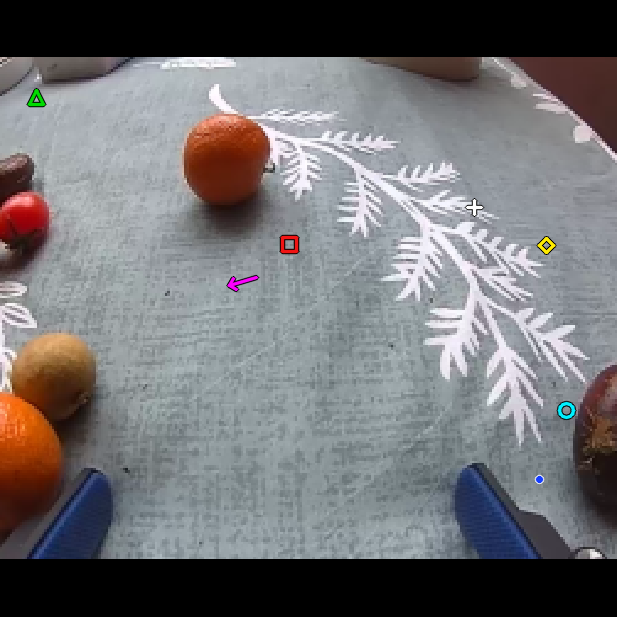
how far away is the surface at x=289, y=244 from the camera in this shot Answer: 16.4 centimeters
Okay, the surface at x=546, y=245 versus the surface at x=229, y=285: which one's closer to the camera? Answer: the surface at x=229, y=285
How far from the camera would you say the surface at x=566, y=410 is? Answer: 12.1 centimeters
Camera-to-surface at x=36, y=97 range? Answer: 28.2 centimeters
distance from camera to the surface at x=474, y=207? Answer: 18.4 centimeters
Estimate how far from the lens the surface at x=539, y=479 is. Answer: 10.6 centimeters
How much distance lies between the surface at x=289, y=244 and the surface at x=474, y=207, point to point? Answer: 9.1 centimeters
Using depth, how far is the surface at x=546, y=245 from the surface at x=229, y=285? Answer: 14.2 centimeters
